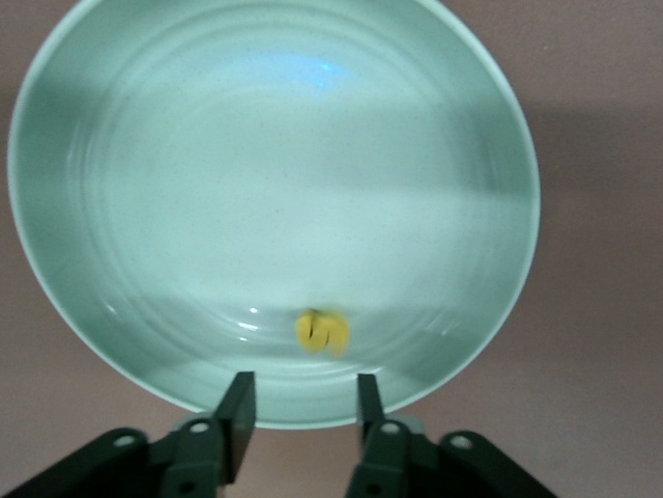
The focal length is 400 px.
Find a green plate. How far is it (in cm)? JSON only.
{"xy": [270, 165], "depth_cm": 16.3}
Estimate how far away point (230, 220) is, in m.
0.174
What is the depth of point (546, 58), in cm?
14.6
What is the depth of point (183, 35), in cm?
13.8
